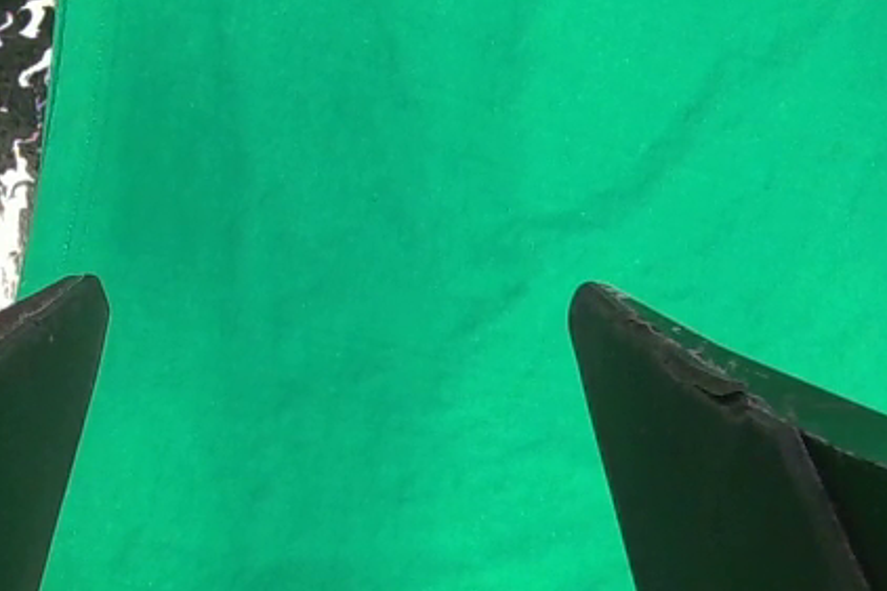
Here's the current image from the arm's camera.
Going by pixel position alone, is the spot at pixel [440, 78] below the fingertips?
no
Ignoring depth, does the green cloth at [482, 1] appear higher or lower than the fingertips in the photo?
higher
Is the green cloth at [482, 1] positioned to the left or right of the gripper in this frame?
right
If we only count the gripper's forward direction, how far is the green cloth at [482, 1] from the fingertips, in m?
0.203m
